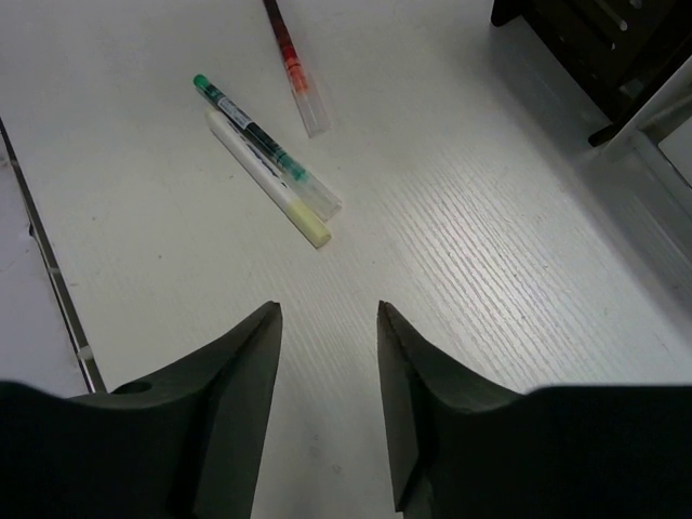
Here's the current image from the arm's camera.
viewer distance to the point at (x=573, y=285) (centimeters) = 22.9
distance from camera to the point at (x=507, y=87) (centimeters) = 25.9
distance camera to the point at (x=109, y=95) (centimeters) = 30.9
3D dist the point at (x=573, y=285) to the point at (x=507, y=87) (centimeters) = 12.7
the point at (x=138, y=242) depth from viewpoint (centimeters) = 27.9
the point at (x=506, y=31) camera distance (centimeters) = 26.7
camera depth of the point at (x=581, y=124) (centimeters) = 24.7
